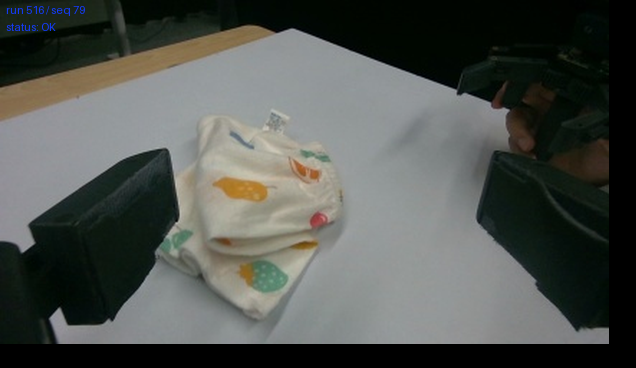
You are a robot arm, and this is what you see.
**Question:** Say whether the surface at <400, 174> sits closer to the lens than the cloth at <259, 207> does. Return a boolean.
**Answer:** False

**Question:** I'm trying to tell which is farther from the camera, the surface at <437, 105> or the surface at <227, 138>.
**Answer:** The surface at <437, 105>.

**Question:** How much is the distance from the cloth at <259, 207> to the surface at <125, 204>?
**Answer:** 13.1 centimetres.

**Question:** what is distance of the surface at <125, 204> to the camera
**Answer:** 6.7 centimetres.

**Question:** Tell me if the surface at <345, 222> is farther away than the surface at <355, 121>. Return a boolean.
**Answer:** False

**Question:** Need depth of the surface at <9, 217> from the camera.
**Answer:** 21.0 centimetres.

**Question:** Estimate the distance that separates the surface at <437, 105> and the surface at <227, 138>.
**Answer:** 33.4 centimetres.

